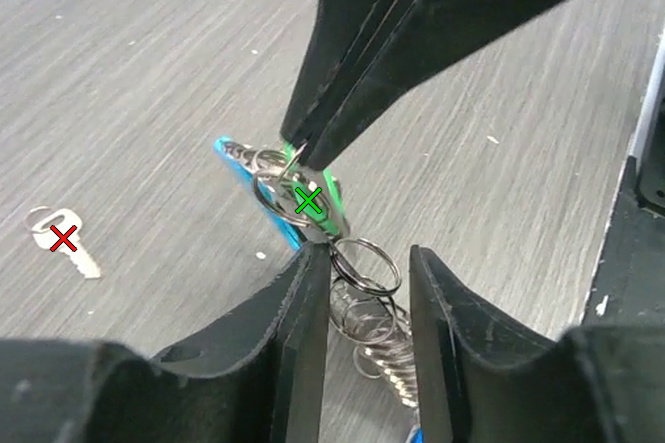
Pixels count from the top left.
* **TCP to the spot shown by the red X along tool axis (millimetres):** 91
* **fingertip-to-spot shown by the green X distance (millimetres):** 24
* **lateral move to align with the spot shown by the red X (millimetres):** left 181
